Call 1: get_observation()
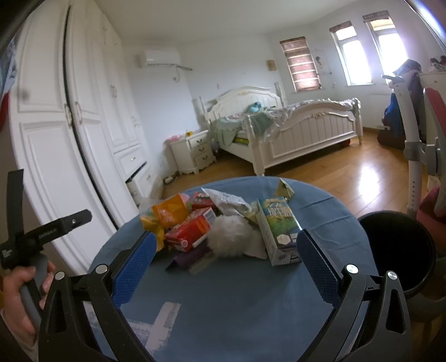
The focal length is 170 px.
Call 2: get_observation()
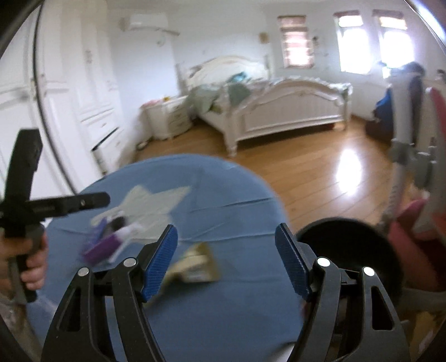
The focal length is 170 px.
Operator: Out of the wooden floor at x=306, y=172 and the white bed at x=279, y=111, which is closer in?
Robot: The wooden floor
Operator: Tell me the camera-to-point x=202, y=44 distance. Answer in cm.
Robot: Around 251.5 centimetres
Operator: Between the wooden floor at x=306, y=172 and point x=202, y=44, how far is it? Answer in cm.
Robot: Around 311.4 centimetres
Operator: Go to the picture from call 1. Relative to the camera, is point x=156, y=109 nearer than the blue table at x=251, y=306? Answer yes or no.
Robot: No
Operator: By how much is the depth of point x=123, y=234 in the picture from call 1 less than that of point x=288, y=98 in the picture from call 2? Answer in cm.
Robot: 115.8 centimetres
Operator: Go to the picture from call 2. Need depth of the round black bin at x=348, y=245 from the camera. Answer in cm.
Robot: Around 32.7 centimetres
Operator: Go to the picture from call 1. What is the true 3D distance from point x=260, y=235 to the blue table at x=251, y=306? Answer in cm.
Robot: Around 11.8 centimetres
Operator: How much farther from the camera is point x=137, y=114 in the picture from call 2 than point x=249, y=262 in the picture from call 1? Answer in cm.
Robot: 208.8 centimetres
